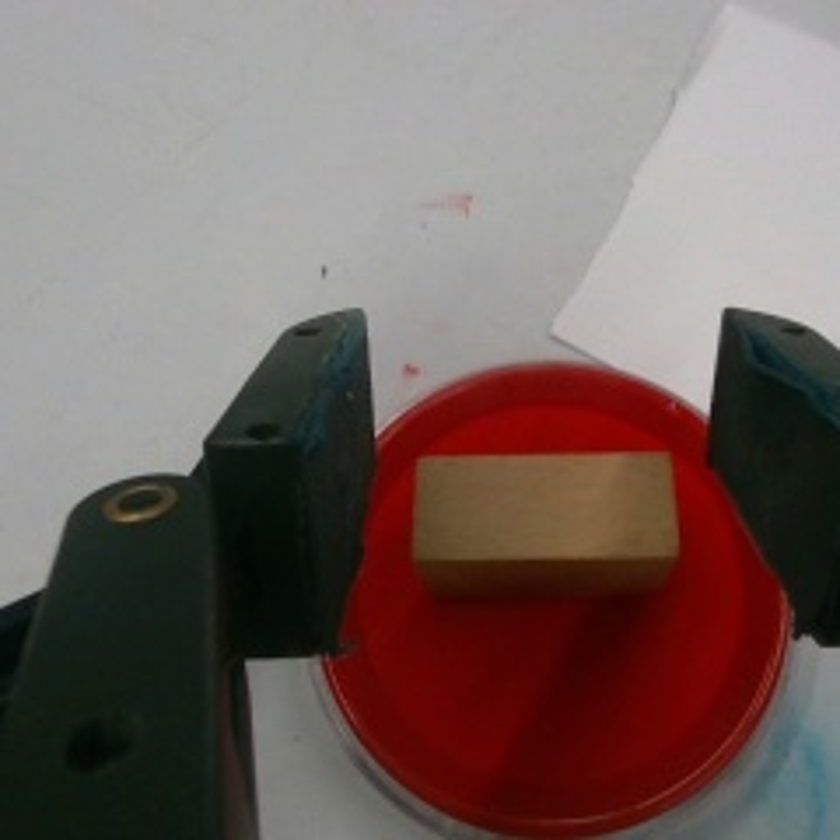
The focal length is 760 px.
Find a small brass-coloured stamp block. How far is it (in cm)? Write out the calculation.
Position in the image: (547, 523)
Edge pixels: (414, 527), (676, 521)
Size in the image = √((676 - 414)² + (527 - 521)²) = 262 px
Real size ≈ 3.3 cm
Depth = focal length × real size / size in the image = 760 × 3.3 / 262 = 9.6 cm
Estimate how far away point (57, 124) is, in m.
0.188
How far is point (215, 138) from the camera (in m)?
0.184
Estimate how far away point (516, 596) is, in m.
0.119
